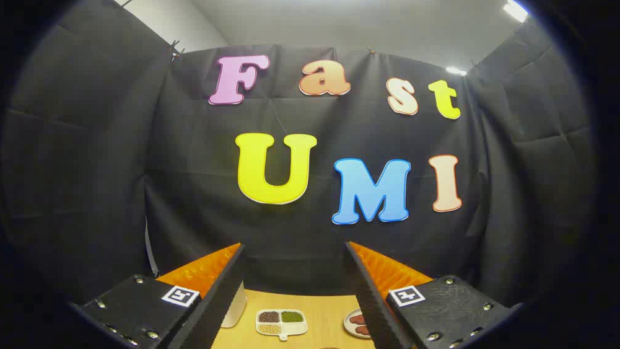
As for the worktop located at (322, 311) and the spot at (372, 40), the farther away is the spot at (372, 40).
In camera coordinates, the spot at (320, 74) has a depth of 822 mm.
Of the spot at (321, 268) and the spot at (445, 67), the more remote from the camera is the spot at (445, 67).
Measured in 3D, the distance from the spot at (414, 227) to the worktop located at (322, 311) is 524 mm.
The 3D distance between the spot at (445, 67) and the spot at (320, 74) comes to 838 mm.
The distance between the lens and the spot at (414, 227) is 755 mm.
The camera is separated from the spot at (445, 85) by 858 mm.
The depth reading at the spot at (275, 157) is 744 mm.
